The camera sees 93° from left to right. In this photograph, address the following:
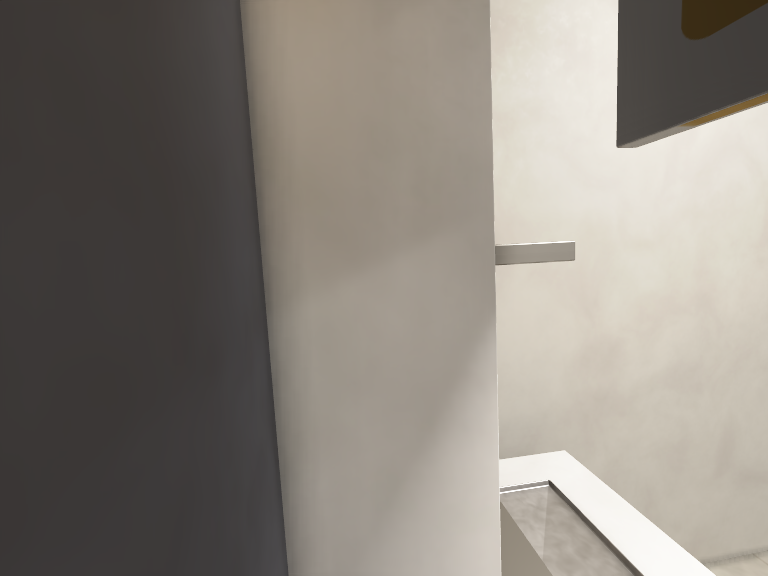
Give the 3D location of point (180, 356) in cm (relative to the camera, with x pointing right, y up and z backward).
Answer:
(-8.8, -3.0, -15.7)

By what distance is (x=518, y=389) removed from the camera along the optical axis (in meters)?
1.756

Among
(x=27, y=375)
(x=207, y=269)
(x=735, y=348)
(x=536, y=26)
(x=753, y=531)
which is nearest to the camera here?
(x=27, y=375)

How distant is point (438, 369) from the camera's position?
1.336 feet

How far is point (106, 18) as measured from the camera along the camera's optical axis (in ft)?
0.387

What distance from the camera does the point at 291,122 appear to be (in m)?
0.359

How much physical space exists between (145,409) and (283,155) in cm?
29.3

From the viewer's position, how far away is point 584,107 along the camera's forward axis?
167.3 centimetres

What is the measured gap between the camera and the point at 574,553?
1.015m

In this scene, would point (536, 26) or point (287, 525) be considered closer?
point (287, 525)

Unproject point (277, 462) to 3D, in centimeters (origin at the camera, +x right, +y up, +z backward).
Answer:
(-11.1, -18.2, -38.0)

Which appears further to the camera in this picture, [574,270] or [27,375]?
[574,270]

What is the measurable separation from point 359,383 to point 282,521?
16.5 centimetres

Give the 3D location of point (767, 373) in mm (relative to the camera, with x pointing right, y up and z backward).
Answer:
(2078, -463, -1976)

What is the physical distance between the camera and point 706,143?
5.864 feet

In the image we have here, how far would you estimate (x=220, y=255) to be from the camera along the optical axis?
0.226 metres

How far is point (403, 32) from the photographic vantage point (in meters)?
0.368

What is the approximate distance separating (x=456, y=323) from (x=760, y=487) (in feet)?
9.255

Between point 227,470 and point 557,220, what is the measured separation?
5.888ft

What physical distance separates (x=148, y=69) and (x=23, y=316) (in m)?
0.116

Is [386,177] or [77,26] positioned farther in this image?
[386,177]

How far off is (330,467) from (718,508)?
2695mm

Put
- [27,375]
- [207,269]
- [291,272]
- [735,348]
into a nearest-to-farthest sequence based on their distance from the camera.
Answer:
1. [27,375]
2. [207,269]
3. [291,272]
4. [735,348]
